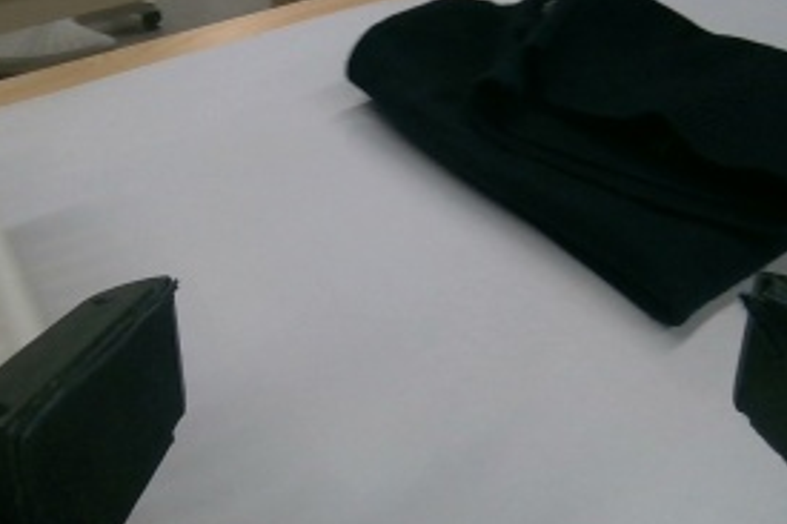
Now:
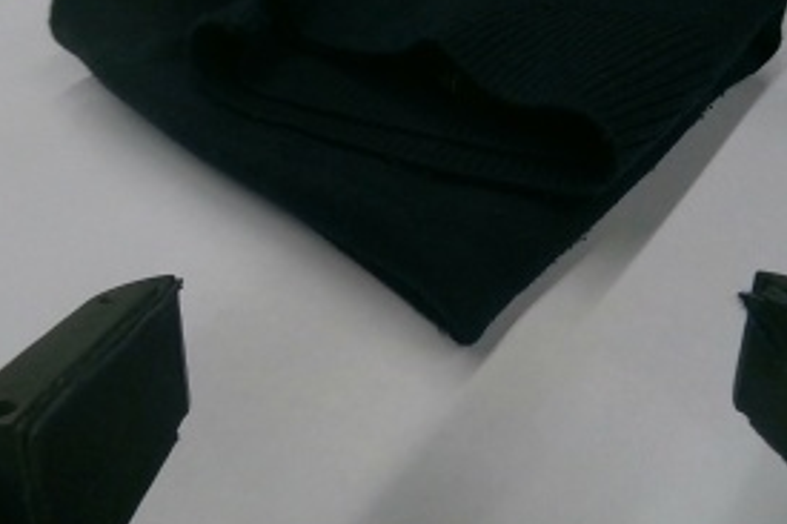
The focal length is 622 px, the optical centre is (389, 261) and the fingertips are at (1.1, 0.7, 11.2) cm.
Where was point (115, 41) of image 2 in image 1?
[404, 82]
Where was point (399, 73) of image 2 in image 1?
[620, 134]
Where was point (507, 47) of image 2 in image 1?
[716, 124]
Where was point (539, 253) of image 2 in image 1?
[733, 270]
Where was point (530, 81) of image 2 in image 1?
[735, 150]
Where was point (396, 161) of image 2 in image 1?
[621, 194]
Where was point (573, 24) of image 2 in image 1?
[766, 115]
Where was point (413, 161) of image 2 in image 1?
[635, 195]
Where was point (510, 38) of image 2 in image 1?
[718, 119]
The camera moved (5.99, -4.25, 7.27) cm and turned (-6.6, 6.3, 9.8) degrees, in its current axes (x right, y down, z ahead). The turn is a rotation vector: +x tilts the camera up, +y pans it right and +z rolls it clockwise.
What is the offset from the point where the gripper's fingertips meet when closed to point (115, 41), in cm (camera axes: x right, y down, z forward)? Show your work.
In image 1: (404, 82)
Lens distortion: small
Without the rotation = (404, 82) rotated by (6.6, -6.3, -9.8) degrees = (296, 6)
Shift in x = 296 − 115 = 181 px
Pixels from centre = 296 − 389 = -93 px
Depth = (focal length × move right − pixels from centre × move ahead) ÷ shift = (622 × 5.99 − (-93) × 7.27) ÷ 181 = (3725.78 − (-676.11)) ÷ 181 = 4401.89 ÷ 181 = 24.3 cm
Right of the camera = (x − centre x) × depth ÷ focal length = (115 − 389) × 24.3 ÷ 622 = -10.7 cm
Down from the camera = (y − centre y) × depth ÷ focal length = (41 − 261) × 24.3 ÷ 622 = -8.6 cm
From the fingertips = (right, down, depth) − fingertips = (-10.7, -8.6, 24.3) − (1.1, 0.7, 11.2) = (-11.8, -9.3, 13.1) cm
Is that point where the fingertips would close? no
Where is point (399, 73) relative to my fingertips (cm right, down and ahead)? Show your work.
In image 1: (620, 134)
Lens distortion: small
Without the rotation = (620, 134) rotated by (6.6, -6.3, -9.8) degrees = (521, 31)
Shift in x = 521 − 399 = 122 px
Pixels from centre = 521 − 389 = 132 px
Depth = (focal length × move right − pixels from centre × move ahead) ÷ shift = (622 × 5.99 − 132 × 7.27) ÷ 122 = (3725.78 − 959.64) ÷ 122 = 2766.14 ÷ 122 = 22.7 cm
Right of the camera = (x − centre x) × depth ÷ focal length = (399 − 389) × 22.7 ÷ 622 = 0.4 cm
Down from the camera = (y − centre y) × depth ÷ focal length = (73 − 261) × 22.7 ÷ 622 = -6.9 cm
From the fingertips = (right, down, depth) − fingertips = (0.4, -6.9, 22.7) − (1.1, 0.7, 11.2) = (-0.7, -7.6, 11.5) cm
Is that point where the fingertips would close? no
